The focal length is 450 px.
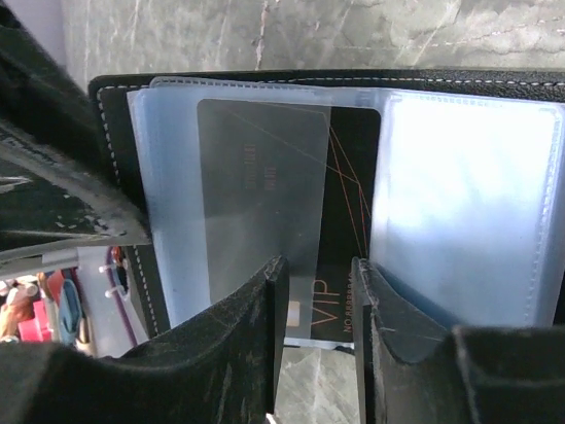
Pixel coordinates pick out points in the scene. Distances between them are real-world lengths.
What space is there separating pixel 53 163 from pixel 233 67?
0.375ft

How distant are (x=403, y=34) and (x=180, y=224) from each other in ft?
0.293

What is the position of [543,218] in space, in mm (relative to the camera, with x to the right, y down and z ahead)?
(56, 1, 89)

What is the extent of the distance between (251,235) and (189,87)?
48mm

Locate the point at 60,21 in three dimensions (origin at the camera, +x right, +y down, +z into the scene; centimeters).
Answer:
(-28.7, -24.9, 61.7)

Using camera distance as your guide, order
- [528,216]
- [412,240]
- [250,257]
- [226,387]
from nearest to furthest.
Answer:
[226,387], [528,216], [412,240], [250,257]

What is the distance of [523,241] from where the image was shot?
0.094 metres

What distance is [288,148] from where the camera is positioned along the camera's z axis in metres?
0.133

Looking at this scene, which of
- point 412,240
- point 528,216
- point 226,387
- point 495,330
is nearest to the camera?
point 495,330

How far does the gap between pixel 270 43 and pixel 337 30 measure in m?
0.046

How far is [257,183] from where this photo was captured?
0.137 meters

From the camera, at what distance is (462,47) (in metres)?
0.112

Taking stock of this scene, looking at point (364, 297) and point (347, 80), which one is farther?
point (347, 80)

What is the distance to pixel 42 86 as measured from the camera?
0.486ft

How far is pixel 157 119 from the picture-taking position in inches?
5.17

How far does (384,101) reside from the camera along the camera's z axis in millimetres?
121

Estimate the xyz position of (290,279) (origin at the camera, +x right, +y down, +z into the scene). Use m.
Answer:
(0.003, 0.023, 0.151)

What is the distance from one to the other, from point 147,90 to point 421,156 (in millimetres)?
77

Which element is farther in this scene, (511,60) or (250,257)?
(250,257)

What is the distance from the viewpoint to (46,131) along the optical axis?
15.3cm

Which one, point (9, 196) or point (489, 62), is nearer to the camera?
point (489, 62)

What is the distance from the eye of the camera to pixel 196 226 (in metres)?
0.144

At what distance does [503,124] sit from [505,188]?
0.57 inches
